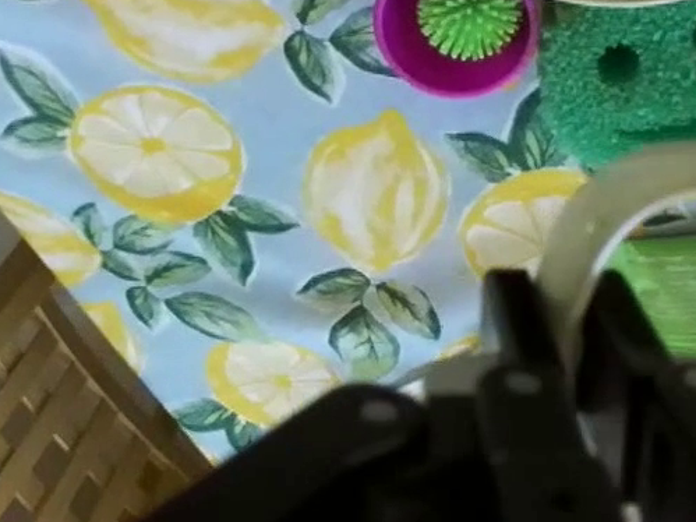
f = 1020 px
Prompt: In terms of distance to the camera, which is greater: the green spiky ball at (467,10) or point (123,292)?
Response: point (123,292)

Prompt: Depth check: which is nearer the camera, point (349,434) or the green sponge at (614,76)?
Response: point (349,434)

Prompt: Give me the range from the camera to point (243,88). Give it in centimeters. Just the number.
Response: 44.0

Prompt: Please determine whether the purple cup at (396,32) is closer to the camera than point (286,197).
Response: yes

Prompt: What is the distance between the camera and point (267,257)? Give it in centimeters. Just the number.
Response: 50.1

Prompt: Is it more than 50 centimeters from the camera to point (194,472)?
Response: yes

